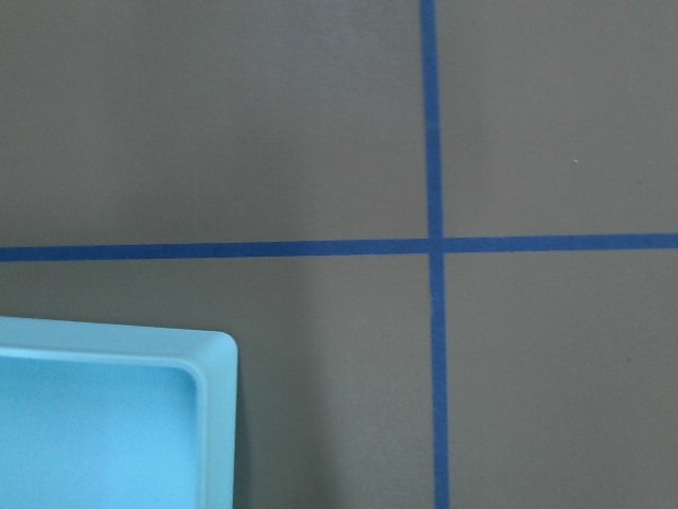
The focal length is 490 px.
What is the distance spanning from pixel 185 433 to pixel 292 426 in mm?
73

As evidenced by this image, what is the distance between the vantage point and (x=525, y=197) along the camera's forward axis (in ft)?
1.079

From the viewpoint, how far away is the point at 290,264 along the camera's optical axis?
0.337 m

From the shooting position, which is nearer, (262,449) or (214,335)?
(214,335)

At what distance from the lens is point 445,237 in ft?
1.091

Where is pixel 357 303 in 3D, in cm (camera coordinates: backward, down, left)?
(-33.7, 3.5, -1.3)

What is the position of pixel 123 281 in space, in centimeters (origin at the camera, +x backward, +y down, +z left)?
(-34.1, 2.0, 15.1)

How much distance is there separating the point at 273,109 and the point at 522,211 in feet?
0.596

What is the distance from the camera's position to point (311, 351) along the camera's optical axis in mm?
339

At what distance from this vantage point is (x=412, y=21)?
12.80 inches

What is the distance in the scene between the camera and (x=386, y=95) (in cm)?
32.8

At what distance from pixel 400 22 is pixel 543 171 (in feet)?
0.452

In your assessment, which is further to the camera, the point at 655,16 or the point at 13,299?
the point at 13,299

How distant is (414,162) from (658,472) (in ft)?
0.894

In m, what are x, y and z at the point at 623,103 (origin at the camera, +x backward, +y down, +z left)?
(-0.323, -0.099, -0.189)

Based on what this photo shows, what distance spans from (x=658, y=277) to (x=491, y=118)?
15.6cm

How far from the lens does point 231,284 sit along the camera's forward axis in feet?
1.110

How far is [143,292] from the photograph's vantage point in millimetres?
341

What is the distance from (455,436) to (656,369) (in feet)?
0.474

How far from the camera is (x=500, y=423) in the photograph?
33.8 centimetres
